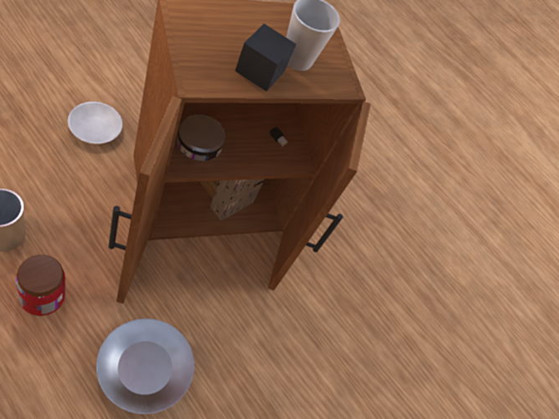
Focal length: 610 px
Seen from the camera, the surface at (x=293, y=224) lies at a depth of 1237 mm.
The distance separating the cube at (x=264, y=56) and the can at (x=200, y=137) is roughly 245 mm.
Along the camera's viewing axis, the plug at (x=278, y=135) is 1166 mm out.
The can at (x=200, y=137) has a depth from the camera of 1083 mm.
